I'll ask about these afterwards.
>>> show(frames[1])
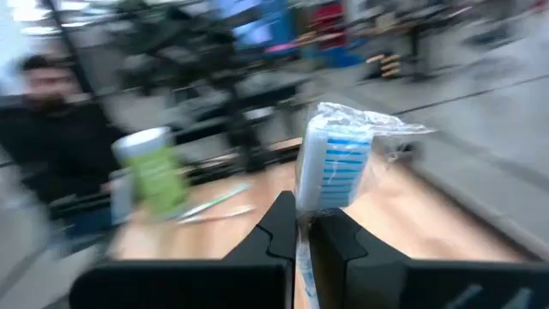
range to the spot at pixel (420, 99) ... 3.87 m.
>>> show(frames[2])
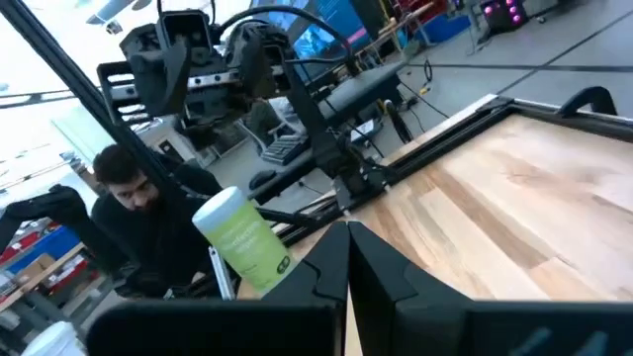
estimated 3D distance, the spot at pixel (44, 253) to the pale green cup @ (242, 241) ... 3.43 m.
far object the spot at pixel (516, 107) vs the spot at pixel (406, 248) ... The spot at pixel (516, 107).
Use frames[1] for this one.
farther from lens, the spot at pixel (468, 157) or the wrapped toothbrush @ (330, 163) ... The spot at pixel (468, 157).
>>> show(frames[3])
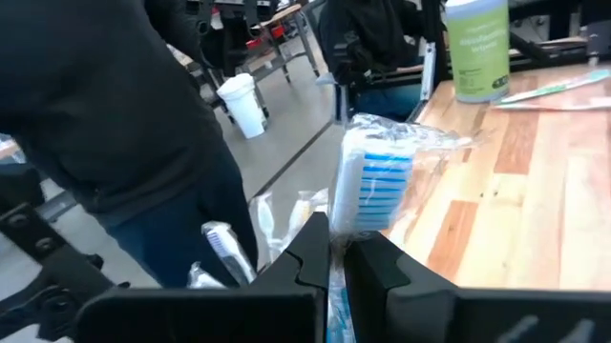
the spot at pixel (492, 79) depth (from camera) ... 0.65 m.
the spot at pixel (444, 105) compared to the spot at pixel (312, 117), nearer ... The spot at pixel (444, 105).
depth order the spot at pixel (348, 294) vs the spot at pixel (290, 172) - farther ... The spot at pixel (290, 172).
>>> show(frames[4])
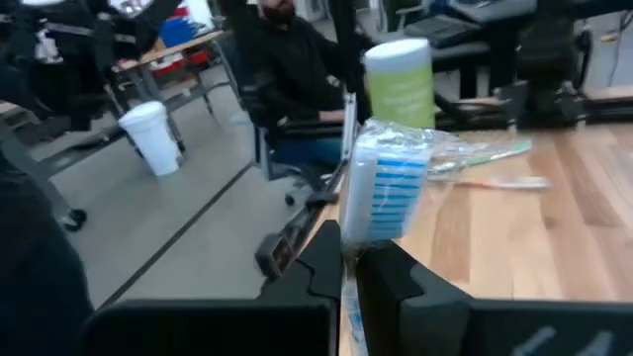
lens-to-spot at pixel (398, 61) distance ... 0.51 m.
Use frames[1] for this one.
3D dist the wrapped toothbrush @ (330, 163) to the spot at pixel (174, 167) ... 0.67 m.
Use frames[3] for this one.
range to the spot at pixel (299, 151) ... 2.80 m.
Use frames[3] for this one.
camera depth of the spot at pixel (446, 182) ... 0.51 m.
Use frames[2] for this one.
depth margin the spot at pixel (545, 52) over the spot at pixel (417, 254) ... 2.63 m.
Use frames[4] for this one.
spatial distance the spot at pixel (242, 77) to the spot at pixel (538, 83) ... 0.66 m.
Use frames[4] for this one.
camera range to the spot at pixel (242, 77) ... 0.83 m.
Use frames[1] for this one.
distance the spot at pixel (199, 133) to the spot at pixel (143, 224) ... 0.57 m.
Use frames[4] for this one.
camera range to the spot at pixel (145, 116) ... 2.79 m.
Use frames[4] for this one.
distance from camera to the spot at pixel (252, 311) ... 0.03 m.
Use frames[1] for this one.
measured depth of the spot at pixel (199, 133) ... 1.21 m.
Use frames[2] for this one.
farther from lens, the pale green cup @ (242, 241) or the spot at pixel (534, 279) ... The pale green cup @ (242, 241).
